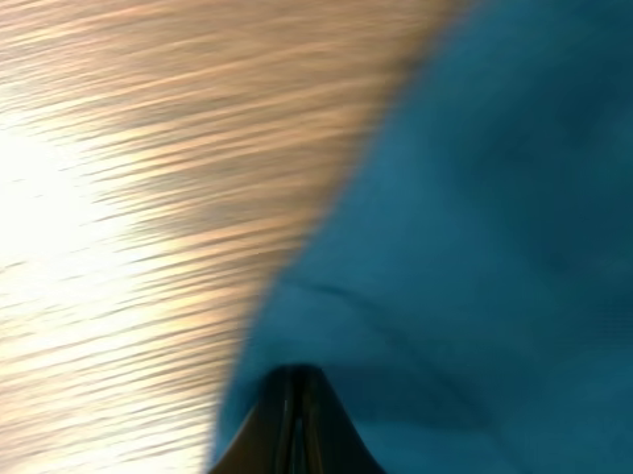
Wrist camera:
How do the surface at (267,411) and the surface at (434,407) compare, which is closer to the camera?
The surface at (267,411).
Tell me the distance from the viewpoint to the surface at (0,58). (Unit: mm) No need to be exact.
Around 85 mm.
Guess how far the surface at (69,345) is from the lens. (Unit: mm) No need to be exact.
Around 95 mm.
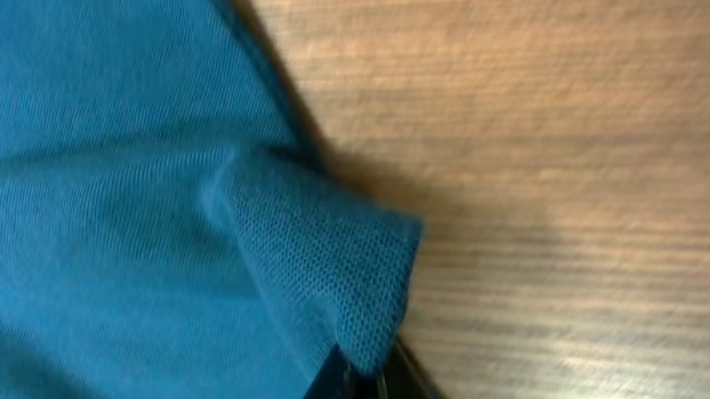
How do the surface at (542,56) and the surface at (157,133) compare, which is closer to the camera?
The surface at (542,56).
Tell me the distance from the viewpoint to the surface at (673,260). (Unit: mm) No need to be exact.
Around 109 mm.
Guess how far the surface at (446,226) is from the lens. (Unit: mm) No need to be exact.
Around 121 mm.
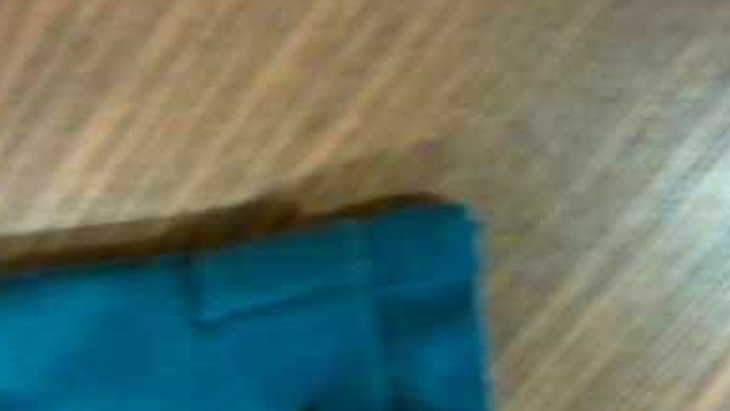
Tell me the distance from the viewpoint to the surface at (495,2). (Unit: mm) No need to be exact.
Around 94 mm.
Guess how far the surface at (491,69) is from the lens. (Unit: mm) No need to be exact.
Around 96 mm.
